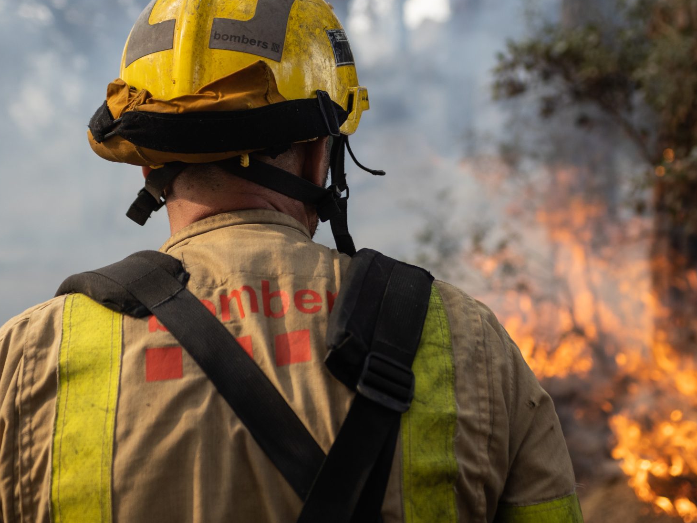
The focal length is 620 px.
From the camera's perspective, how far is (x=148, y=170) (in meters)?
1.51

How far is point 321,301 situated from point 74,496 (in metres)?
0.50

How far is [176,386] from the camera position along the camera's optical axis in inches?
44.0

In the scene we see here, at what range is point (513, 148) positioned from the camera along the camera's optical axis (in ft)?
22.1

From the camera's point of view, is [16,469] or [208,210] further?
[208,210]

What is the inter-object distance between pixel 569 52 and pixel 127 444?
448 centimetres

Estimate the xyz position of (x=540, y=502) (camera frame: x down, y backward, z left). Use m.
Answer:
(0.49, -1.26, -0.39)

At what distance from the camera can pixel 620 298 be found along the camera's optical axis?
5.72 meters

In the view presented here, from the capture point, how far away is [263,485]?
108 centimetres

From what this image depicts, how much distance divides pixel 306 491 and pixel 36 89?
14.5 m

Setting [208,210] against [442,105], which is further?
[442,105]

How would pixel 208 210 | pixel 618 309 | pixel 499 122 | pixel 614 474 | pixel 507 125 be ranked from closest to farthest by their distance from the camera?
pixel 208 210 < pixel 614 474 < pixel 618 309 < pixel 507 125 < pixel 499 122

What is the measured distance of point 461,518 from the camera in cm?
118

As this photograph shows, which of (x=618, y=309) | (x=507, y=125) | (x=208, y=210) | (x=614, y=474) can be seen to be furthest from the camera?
(x=507, y=125)

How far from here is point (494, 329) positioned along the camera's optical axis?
1.27m

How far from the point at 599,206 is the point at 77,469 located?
258 inches

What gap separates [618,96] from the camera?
15.8 ft

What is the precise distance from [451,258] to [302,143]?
4.95 meters

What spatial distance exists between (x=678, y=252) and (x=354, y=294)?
182 inches

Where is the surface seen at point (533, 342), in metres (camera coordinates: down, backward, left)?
(0.80, -6.04, -1.85)

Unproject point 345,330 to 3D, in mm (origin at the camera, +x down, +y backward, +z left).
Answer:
(121, -1123, 1)

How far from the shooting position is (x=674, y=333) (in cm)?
497

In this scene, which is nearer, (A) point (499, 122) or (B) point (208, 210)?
(B) point (208, 210)
